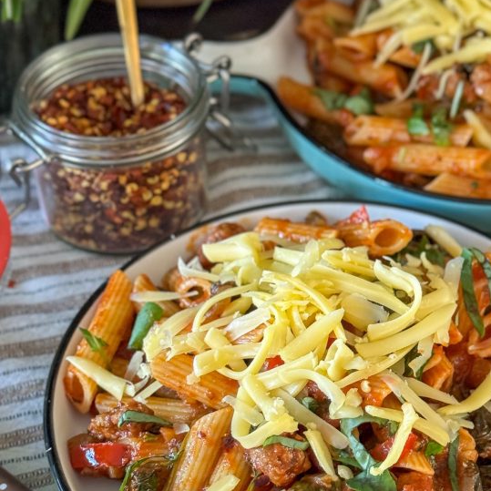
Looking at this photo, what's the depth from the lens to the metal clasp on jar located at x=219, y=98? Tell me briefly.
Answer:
Estimated at 0.757m.
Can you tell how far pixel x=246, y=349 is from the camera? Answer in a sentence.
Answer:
I'd estimate 0.562m.
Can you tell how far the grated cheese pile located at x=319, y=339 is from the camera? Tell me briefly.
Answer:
Roughly 0.555m from the viewpoint.
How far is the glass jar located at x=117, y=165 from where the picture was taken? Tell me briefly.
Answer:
Approximately 0.651m.
